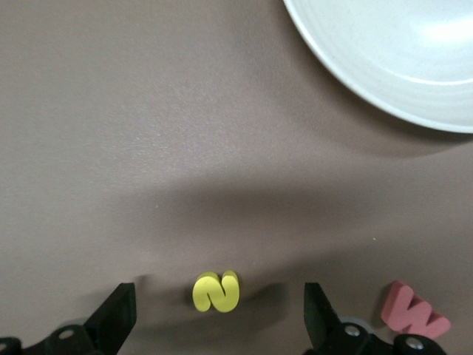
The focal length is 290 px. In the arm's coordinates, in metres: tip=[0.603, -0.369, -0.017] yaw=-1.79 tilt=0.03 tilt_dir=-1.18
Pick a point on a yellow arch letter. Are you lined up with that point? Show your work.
Yellow arch letter: pixel (209, 291)
Where the gripper would land: (220, 289)
Gap right in the picture ≈ -0.005 m
Gap up in the picture ≈ 0.005 m
Picture right, in the arm's axes = (cos(yaw), sin(yaw)) = (cos(-1.79), sin(-1.79)) = (-0.217, -0.976)
Picture up, in the arm's axes = (-sin(yaw), cos(yaw)) = (0.976, -0.217)
Move = gap right × picture right + gap up × picture up = -0.005 × (-0.217, -0.976) + 0.005 × (0.976, -0.217) = (0.006, 0.004) m
Goal = tip + move = (0.603, -0.369) + (0.006, 0.004) = (0.609, -0.365) m
Distance to move = √(0.006² + 0.004²) = 0.007 m
Lined up (within 0.02 m)? 0.007 < 0.02, so yes
